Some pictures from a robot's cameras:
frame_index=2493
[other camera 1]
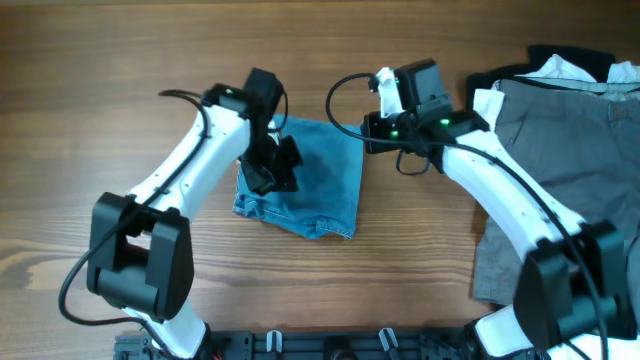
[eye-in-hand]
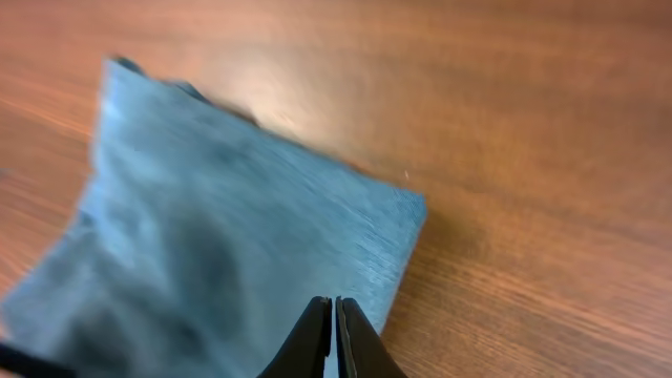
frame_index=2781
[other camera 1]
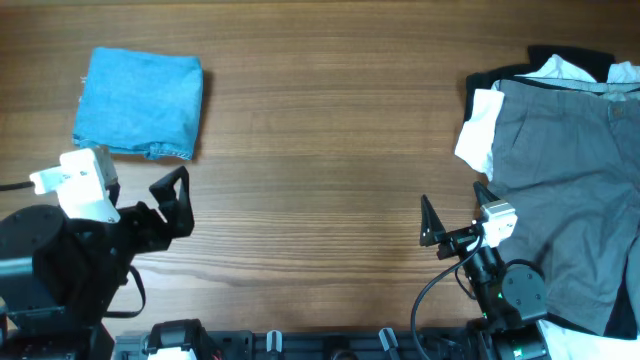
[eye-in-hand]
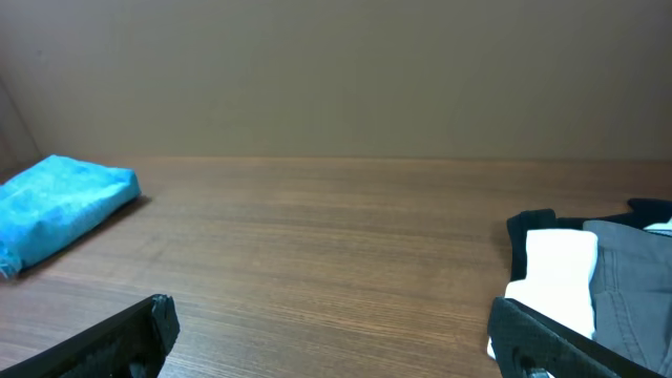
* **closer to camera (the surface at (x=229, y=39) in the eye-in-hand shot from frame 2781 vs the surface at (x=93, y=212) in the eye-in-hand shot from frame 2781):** The surface at (x=93, y=212) in the eye-in-hand shot from frame 2781
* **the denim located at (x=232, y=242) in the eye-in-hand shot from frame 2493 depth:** 22.2 centimetres
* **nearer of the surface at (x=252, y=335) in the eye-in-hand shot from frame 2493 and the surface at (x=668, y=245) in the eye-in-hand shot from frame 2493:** The surface at (x=668, y=245) in the eye-in-hand shot from frame 2493
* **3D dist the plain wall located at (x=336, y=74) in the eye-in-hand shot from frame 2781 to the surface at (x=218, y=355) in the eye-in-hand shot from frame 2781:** 44.7 centimetres
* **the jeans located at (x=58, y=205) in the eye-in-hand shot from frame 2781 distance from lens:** 49.2 centimetres
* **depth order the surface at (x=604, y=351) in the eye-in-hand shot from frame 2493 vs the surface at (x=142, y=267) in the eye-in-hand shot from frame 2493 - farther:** The surface at (x=142, y=267) in the eye-in-hand shot from frame 2493
